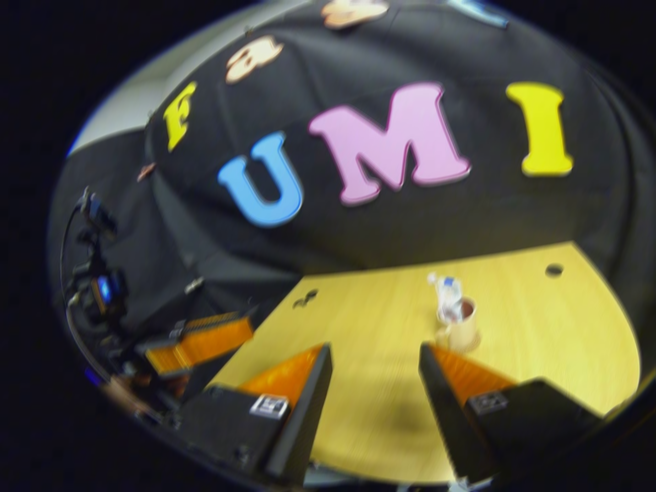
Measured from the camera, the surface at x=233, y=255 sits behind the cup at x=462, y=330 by 26.2 inches.
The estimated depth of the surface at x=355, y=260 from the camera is 30.8 inches.
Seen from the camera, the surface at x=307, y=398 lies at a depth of 3.3 inches.
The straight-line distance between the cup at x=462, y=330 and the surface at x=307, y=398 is 14.7 inches.
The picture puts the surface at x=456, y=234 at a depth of 22.3 inches.
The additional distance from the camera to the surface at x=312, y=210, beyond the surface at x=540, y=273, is 13.2 inches.
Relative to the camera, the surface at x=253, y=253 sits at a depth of 36.5 inches.
